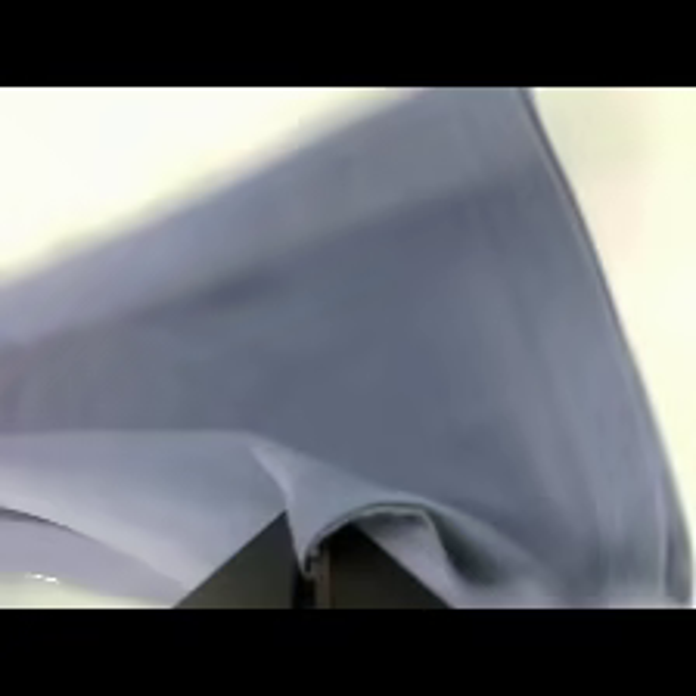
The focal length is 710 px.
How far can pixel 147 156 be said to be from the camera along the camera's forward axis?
0.919ft

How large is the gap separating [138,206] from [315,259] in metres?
0.089

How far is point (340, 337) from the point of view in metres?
0.256

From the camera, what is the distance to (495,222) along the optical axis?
0.213 meters

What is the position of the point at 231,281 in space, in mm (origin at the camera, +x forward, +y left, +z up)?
(275, 27, 41)

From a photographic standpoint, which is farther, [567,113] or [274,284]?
[274,284]

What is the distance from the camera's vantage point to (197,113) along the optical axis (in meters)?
0.259

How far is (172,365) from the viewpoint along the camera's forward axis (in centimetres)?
30.5

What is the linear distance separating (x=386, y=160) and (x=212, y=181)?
73mm

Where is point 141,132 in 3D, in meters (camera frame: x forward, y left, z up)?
(0.278, 0.063, 0.099)

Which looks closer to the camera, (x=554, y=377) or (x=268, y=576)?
(x=268, y=576)

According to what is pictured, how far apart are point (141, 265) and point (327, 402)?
102mm

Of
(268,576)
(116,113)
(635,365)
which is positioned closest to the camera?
(268,576)

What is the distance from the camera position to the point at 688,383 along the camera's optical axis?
0.189 metres

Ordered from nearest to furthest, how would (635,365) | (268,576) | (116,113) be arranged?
1. (268,576)
2. (635,365)
3. (116,113)

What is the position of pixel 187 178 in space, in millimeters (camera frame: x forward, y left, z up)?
(272, 44, 80)

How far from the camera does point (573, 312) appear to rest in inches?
8.17

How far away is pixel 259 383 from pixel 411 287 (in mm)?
79

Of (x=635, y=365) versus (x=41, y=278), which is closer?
(x=635, y=365)

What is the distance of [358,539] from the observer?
16.8 centimetres

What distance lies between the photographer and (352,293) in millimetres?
247

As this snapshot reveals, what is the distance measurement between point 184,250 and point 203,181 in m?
0.029
